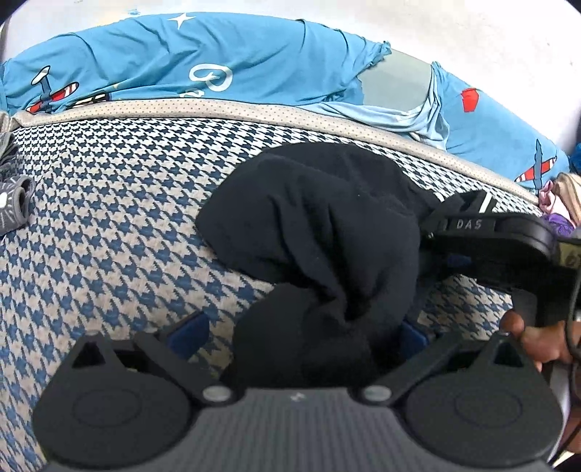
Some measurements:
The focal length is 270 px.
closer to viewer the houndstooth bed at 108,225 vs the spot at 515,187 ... the houndstooth bed at 108,225
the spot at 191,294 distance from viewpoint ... 19.1 centimetres
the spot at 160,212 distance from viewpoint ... 23.2 centimetres
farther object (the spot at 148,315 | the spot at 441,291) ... the spot at 441,291
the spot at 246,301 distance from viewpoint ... 19.7 centimetres
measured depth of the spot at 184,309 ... 18.1 centimetres
